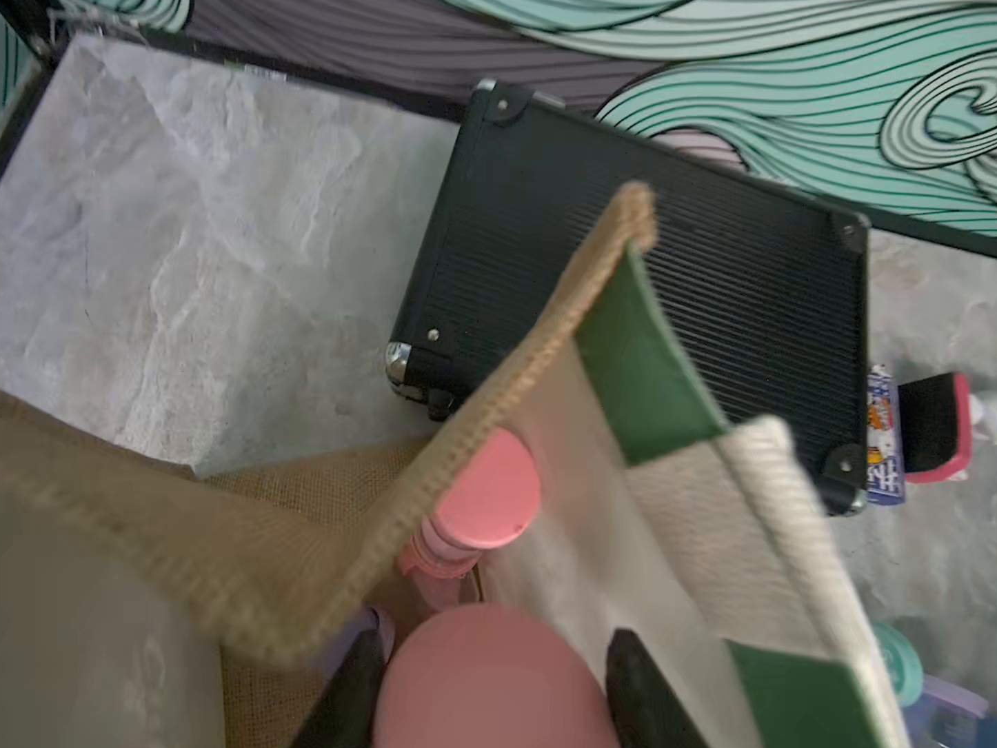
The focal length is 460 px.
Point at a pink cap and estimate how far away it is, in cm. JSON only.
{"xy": [491, 712], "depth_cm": 7.4}
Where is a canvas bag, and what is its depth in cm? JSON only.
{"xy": [744, 571], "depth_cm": 8.9}
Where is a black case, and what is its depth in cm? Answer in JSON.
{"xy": [758, 258], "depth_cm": 31.0}
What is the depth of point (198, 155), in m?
0.333
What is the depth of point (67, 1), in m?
0.360
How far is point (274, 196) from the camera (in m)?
0.334
